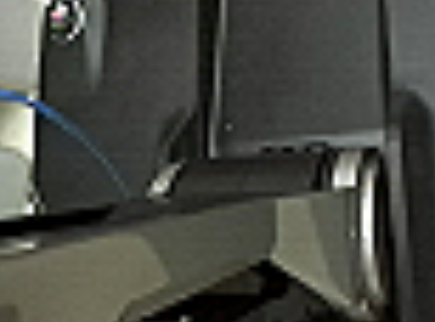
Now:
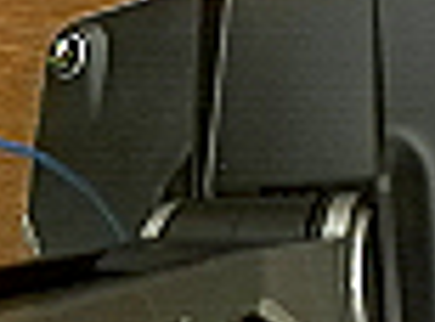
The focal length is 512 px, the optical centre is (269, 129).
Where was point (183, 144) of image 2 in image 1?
[187, 104]
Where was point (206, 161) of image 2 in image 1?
[210, 120]
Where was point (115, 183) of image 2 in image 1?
[120, 146]
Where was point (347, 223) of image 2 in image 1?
[355, 174]
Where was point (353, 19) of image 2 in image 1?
out of view
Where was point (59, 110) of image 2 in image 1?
[60, 75]
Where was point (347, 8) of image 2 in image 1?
out of view
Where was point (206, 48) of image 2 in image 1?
[206, 6]
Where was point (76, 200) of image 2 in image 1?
[81, 164]
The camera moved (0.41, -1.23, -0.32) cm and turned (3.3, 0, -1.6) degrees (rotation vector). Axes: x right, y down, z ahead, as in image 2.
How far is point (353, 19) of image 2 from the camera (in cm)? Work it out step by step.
In image 1: out of view, so can't triangulate
Depth by eye: about 49.3 cm
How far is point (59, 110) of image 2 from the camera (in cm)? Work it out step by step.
In image 1: (60, 75)
Lens distortion: small
With the camera's turn undone = (60, 75) rotated by (-3.3, 0, 1.6) degrees = (62, 99)
Disparity in y = 99 - 110 = -11 px
Pixels from centre = 99 - 129 = -30 px
Depth = (focal length * move down - pixels from centre * move ahead) / disparity = (512 * (-1.23) - (-30) * (-0.32)) / (-11) = (-629.76 - 9.6) / (-11) = -639.36 / (-11) = 58.1 cm
